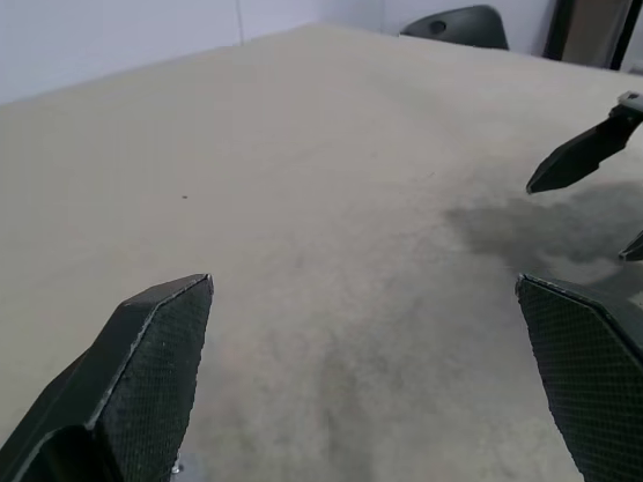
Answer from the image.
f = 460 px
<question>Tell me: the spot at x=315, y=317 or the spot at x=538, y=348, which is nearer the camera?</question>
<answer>The spot at x=538, y=348</answer>
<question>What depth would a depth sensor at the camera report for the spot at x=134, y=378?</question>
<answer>2.6 inches</answer>
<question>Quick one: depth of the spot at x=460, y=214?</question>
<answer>13.4 inches</answer>
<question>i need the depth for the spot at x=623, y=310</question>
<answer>2.9 inches</answer>
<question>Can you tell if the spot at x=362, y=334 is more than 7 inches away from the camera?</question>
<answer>Yes</answer>
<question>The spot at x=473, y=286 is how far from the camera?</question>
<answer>10.8 inches</answer>
